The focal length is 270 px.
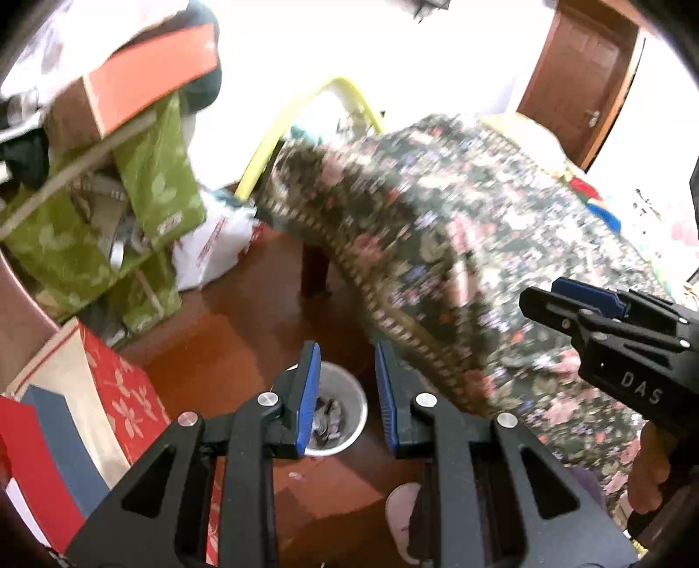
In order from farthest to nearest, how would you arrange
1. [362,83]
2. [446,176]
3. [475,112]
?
[475,112]
[362,83]
[446,176]

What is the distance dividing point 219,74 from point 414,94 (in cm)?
111.3

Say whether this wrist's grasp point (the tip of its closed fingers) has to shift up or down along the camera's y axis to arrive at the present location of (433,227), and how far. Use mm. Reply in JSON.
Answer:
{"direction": "up", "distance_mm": 105}

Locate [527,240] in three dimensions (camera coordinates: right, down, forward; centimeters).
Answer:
(32.1, -7.5, 40.4)

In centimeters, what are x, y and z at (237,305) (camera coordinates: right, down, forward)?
(-33.1, 6.9, 74.2)

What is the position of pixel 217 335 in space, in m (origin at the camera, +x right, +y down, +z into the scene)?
(-0.369, 0.149, 0.675)

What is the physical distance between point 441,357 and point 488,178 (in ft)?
1.25

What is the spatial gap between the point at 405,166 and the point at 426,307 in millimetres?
239

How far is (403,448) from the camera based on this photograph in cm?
6.7

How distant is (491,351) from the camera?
309mm

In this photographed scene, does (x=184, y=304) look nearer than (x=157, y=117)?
No

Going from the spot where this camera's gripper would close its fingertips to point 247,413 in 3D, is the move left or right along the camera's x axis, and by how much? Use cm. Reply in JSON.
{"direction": "left", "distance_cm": 3.1}

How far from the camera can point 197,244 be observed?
671mm

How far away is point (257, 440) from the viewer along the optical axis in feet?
0.20

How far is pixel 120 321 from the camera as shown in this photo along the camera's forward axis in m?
0.53

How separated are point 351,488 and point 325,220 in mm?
602

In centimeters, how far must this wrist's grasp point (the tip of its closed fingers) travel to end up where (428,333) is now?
27.1

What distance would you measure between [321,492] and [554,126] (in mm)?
3213

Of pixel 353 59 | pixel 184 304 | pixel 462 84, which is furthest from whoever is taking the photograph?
pixel 462 84

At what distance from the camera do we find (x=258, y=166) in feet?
2.99

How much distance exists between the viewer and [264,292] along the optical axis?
2.569 ft

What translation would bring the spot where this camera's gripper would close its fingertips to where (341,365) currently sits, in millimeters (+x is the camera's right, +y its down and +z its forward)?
(-23, 187, 563)

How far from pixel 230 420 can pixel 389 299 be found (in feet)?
1.02

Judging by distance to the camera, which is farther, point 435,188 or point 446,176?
point 446,176

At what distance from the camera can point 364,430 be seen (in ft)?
1.96

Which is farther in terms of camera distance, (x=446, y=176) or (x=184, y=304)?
(x=184, y=304)

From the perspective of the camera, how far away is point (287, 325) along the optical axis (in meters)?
0.74
